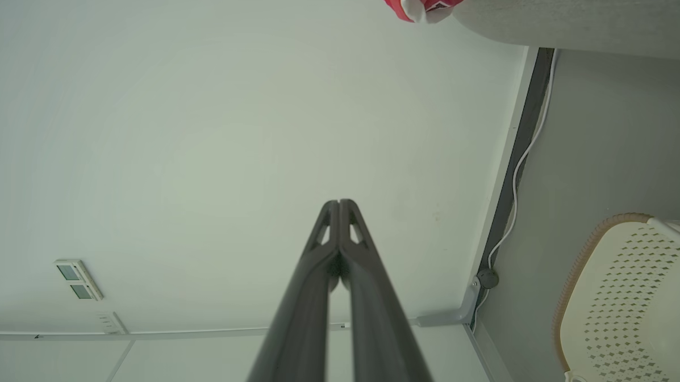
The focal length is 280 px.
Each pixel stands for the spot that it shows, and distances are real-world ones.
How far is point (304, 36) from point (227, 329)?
899mm

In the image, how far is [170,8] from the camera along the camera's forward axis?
47.9 cm

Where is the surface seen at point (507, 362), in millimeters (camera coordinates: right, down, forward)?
(474, 488, 803)

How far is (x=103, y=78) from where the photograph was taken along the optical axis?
20.77 inches

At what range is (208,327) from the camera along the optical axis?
35.54 inches

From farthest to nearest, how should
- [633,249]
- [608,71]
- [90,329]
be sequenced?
1. [90,329]
2. [608,71]
3. [633,249]

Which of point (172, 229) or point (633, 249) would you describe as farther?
point (172, 229)

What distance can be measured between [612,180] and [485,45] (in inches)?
13.18

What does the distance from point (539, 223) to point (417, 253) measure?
1.004 ft

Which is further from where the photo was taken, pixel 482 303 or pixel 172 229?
pixel 482 303

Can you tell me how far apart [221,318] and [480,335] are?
81.8 centimetres

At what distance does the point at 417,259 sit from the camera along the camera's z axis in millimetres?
827

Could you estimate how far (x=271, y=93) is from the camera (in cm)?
57.2

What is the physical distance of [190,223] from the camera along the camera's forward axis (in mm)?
710

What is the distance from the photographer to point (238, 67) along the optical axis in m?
0.540

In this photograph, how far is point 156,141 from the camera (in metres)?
0.600

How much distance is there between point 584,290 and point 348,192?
0.468 meters

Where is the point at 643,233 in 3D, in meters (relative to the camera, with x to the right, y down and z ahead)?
(0.385, 0.054, 0.351)

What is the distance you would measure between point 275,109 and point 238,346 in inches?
29.53

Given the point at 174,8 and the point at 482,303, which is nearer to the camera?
the point at 174,8

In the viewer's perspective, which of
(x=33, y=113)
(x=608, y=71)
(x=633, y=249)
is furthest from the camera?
(x=33, y=113)

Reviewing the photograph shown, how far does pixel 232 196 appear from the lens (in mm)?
681

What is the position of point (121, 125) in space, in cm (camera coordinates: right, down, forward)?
(-47.2, -14.1, 57.6)
